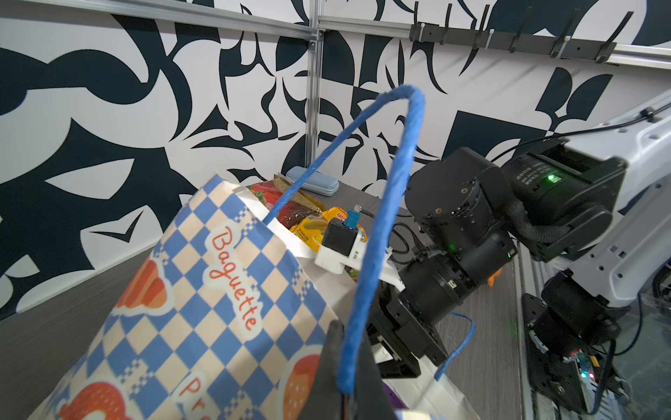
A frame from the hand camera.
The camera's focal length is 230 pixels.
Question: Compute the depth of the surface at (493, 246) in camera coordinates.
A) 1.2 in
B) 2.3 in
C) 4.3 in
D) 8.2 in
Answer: D

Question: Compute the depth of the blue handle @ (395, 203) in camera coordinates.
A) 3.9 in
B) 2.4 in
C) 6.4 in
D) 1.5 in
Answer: B

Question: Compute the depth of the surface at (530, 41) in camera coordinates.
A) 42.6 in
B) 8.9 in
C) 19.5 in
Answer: C

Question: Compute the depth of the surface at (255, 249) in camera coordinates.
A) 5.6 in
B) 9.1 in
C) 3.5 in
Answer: A

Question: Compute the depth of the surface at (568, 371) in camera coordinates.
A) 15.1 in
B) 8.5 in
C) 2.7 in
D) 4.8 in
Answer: A

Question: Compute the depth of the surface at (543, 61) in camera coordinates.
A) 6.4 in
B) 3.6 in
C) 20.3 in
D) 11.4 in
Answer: C

